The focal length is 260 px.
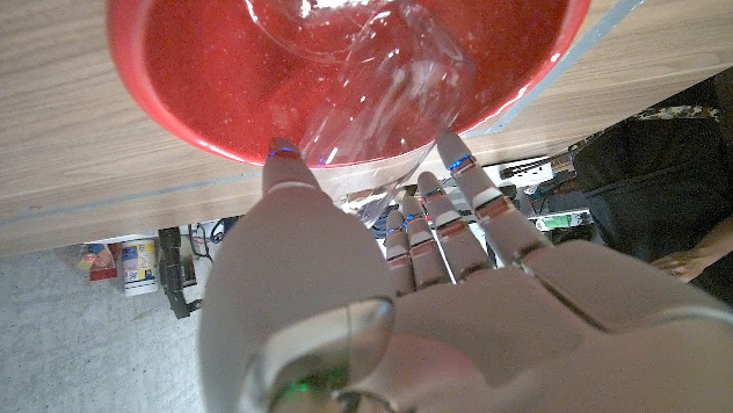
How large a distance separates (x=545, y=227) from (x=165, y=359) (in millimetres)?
2310

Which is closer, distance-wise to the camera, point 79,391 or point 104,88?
point 104,88

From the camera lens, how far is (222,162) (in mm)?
294

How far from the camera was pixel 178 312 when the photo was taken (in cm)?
97.2

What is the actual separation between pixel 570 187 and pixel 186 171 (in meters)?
2.269

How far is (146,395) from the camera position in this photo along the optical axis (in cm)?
106.9

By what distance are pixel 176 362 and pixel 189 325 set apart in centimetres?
17.2

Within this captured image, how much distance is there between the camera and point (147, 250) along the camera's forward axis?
1.086 m

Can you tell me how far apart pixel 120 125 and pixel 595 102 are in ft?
1.526

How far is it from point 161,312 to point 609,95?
1.663 metres

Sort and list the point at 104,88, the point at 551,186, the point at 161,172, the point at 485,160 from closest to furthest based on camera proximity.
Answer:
the point at 104,88 < the point at 161,172 < the point at 485,160 < the point at 551,186

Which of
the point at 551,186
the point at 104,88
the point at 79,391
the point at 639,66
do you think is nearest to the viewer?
the point at 104,88

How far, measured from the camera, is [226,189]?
401 mm

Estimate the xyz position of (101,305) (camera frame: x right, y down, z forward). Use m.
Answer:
(-1.017, 0.352, 0.970)

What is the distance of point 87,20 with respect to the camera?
0.116 meters

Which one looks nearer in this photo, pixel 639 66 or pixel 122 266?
pixel 639 66

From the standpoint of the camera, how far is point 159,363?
45.40 inches

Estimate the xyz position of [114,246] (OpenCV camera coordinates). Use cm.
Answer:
(-90.7, 13.4, 91.8)

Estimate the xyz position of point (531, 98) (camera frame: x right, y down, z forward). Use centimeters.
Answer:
(16.8, -10.1, 26.7)

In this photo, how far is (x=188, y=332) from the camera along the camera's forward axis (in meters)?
1.352

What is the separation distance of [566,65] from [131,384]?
1.588 m

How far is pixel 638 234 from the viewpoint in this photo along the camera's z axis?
1.016 metres

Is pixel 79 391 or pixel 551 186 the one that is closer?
pixel 79 391
